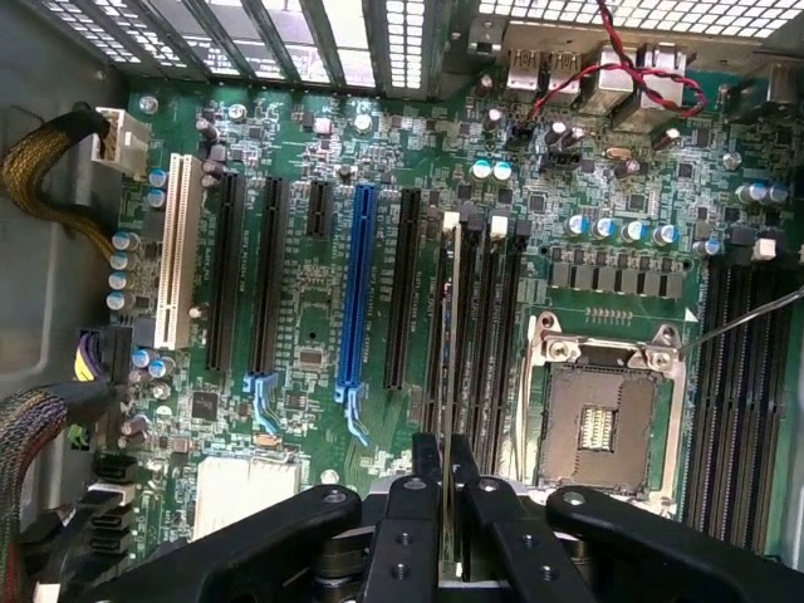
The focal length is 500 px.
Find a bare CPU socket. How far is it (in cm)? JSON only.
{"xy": [602, 415], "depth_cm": 22.7}
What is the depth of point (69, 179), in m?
0.21
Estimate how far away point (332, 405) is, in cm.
23.0
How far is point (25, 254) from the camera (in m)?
0.19
